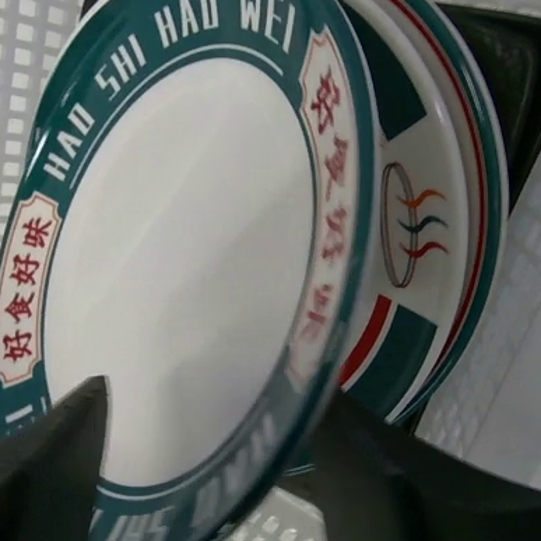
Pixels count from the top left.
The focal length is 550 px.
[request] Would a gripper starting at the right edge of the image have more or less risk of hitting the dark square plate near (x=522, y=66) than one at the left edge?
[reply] More.
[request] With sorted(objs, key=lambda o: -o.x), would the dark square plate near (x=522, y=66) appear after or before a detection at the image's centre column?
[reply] Before.
